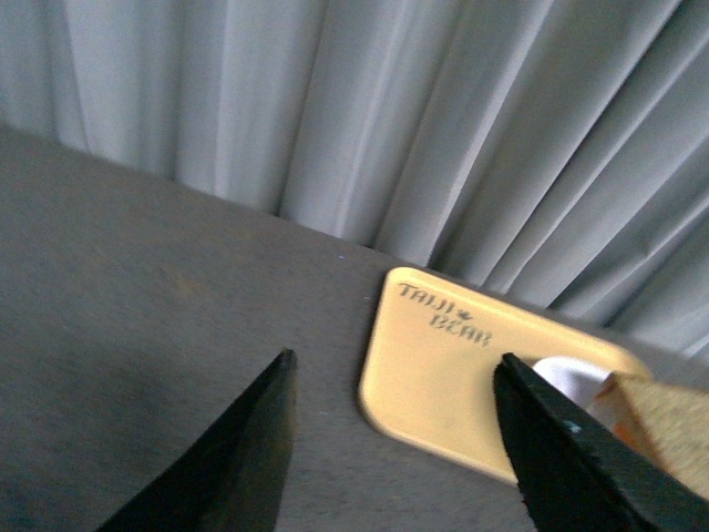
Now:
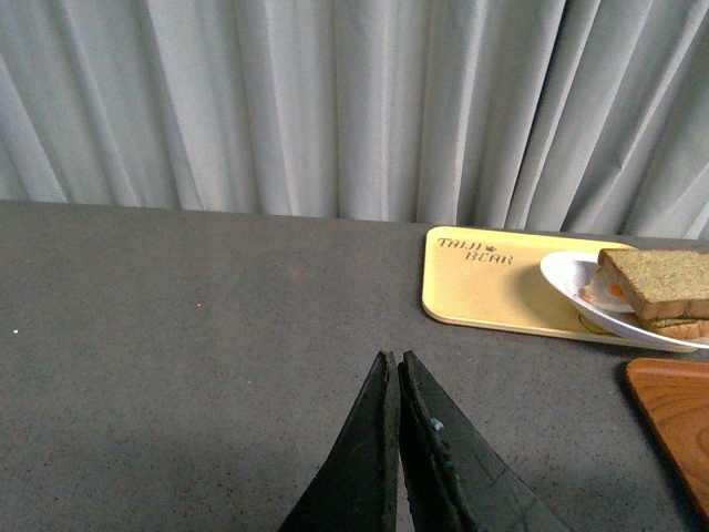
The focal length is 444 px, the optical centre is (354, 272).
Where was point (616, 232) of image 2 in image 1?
[606, 323]
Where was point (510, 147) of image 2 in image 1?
[524, 191]
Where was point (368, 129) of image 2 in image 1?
[346, 110]
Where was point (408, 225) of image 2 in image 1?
[365, 251]
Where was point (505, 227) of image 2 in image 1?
[485, 286]
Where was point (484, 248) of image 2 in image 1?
[457, 313]
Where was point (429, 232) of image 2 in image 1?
[392, 270]
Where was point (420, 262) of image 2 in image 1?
[370, 314]
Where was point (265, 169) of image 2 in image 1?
[189, 123]
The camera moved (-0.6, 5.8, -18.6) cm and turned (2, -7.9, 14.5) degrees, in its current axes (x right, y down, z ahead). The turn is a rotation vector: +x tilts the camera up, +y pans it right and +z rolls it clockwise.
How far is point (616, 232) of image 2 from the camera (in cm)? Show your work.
Same point in image 1: (606, 323)
Lens distortion: small
With the camera's turn undone = (606, 323) rotated by (-2, 7.9, -14.5) degrees = (702, 265)
Parallax in x = 702 - 616 = 86 px
Pixels from centre = 702 - 354 = 348 px
Depth = (focal length × move right - pixels from centre × move ahead) / parallax = (444 × (-0.6) - 348 × (-18.6)) / 86 = (-266.4 - (-6472.8)) / 86 = 6206.4 / 86 = 72.2 cm
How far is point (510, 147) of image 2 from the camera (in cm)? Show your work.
Same point in image 1: (524, 191)
Lens distortion: small
With the camera's turn undone = (524, 191) rotated by (-2, 7.9, -14.5) degrees = (570, 152)
Parallax in x = 570 - 510 = 60 px
Pixels from centre = 570 - 354 = 216 px
Depth = (focal length × move right - pixels from centre × move ahead) / parallax = (444 × (-0.6) - 216 × (-18.6)) / 60 = (-266.4 - (-4017.6)) / 60 = 3751.2 / 60 = 62.5 cm
